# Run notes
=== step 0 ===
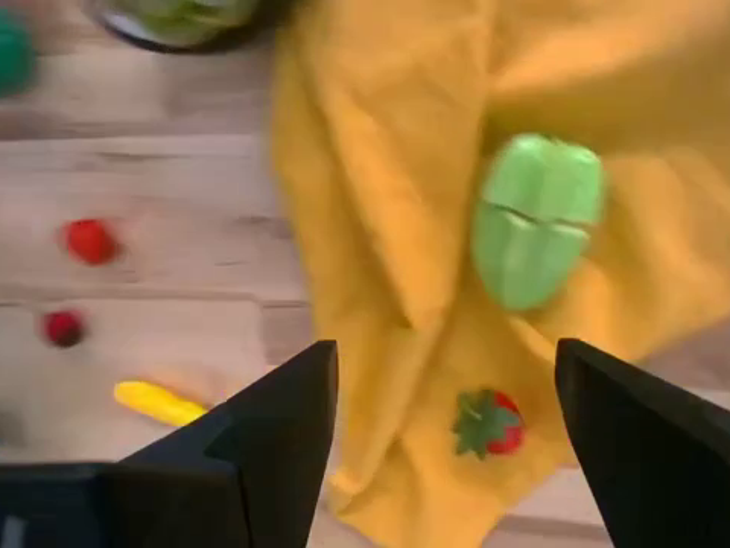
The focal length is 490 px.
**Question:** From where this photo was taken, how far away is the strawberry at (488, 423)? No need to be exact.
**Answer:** 252 millimeters

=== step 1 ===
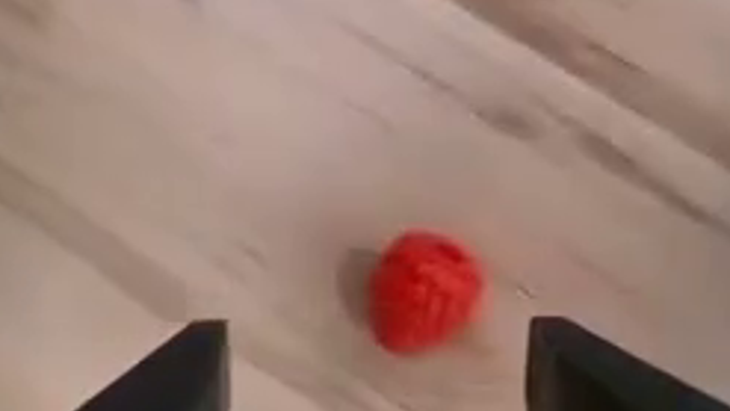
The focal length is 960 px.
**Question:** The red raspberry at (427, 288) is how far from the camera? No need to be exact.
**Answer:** 204 millimeters

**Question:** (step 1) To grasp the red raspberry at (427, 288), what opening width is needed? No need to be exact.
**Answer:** 26 millimeters

